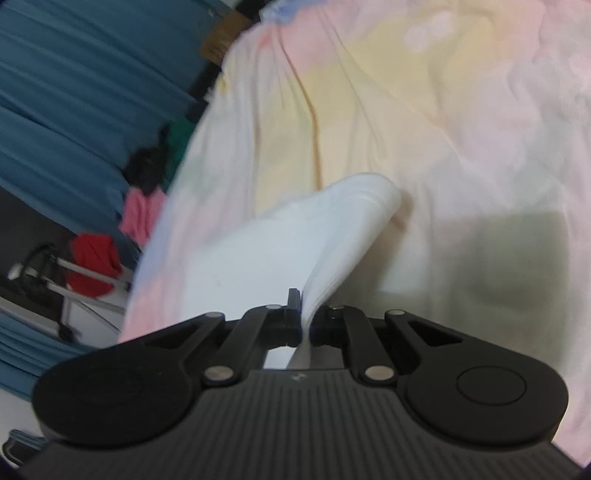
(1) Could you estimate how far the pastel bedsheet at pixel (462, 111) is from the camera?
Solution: Approx. 16.2 centimeters.
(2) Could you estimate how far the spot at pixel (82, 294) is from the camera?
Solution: Approx. 107.0 centimeters.
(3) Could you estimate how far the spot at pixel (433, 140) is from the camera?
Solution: Approx. 17.4 centimeters.
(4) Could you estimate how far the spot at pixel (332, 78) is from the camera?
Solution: Approx. 27.2 centimeters.
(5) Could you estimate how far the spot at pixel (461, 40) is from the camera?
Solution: Approx. 17.0 centimeters.
